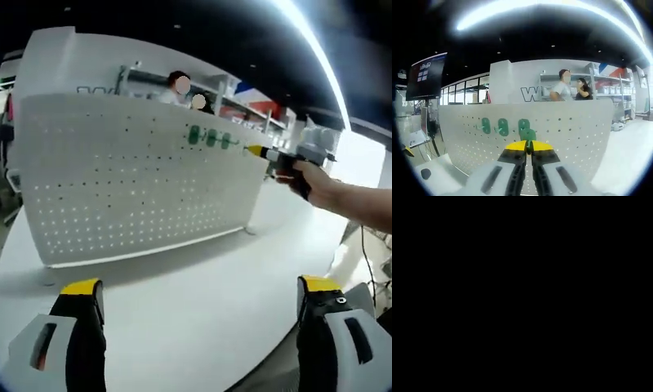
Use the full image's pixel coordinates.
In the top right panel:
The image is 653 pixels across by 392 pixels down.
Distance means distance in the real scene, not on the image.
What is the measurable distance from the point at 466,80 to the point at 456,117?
5006 millimetres

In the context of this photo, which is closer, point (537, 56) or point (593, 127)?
point (593, 127)

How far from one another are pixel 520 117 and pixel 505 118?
0.035 meters

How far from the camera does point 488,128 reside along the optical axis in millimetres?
198

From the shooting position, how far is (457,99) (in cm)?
397.7

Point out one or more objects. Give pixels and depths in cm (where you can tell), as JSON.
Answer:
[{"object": "dark monitor", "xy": [426, 80]}, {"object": "plate", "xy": [571, 126], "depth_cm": 16.8}]

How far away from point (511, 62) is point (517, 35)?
1.288m

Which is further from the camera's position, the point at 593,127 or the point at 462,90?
the point at 462,90

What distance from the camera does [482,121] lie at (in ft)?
0.662

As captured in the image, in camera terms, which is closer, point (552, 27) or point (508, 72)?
point (552, 27)

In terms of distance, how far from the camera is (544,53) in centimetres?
242.5

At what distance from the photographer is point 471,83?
151.66 inches

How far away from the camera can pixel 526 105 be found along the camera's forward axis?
18.5 centimetres

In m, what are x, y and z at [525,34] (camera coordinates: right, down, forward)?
(-0.044, -1.626, 1.670)

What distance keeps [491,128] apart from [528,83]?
262.8 centimetres

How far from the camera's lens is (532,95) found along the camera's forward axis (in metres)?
2.727

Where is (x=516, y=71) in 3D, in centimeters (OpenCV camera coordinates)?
(-38.2, -100.4, 282.5)

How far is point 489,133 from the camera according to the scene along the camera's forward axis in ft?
0.649
